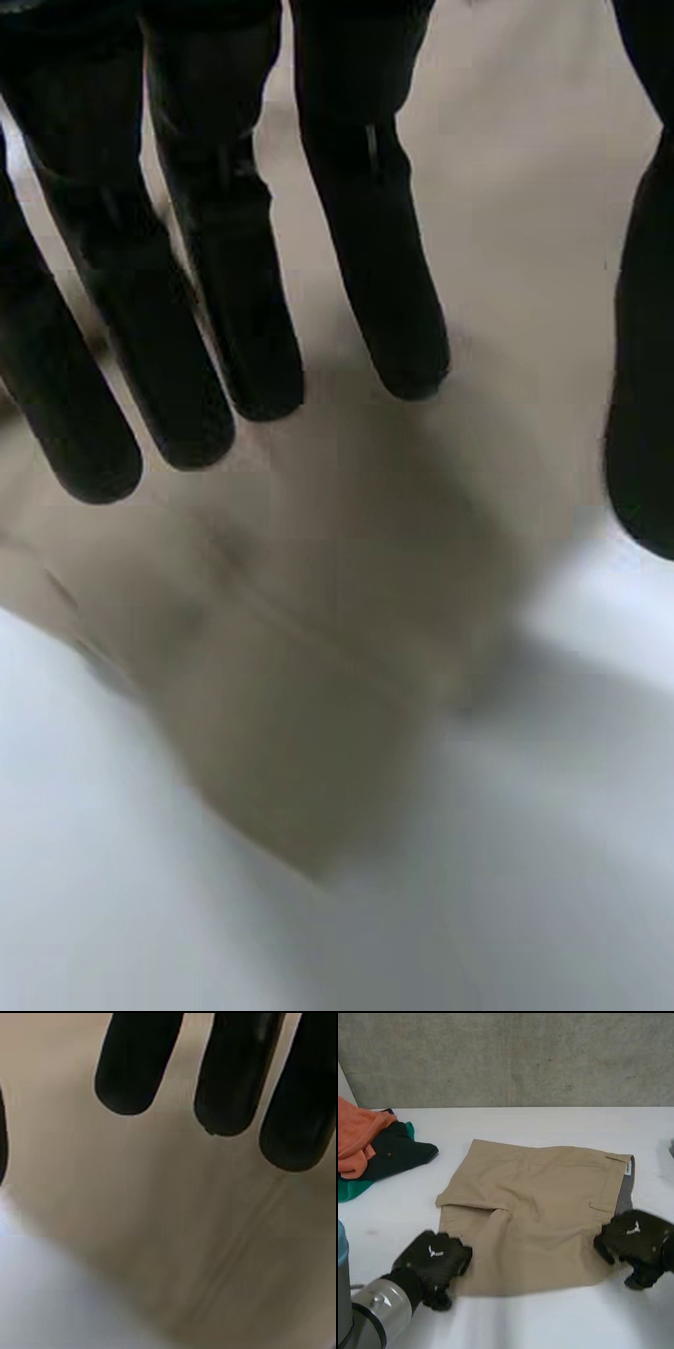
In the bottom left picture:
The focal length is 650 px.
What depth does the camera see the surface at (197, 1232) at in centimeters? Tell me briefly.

Relative to the camera, the surface at (197, 1232) sits at a depth of 21.5 centimeters.

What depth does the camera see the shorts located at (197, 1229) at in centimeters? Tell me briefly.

Relative to the camera, the shorts located at (197, 1229) sits at a depth of 21.6 centimeters.

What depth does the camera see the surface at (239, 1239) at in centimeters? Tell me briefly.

Relative to the camera, the surface at (239, 1239) sits at a depth of 21.8 centimeters.

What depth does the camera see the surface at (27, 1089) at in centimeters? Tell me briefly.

Relative to the camera, the surface at (27, 1089) sits at a depth of 23.3 centimeters.

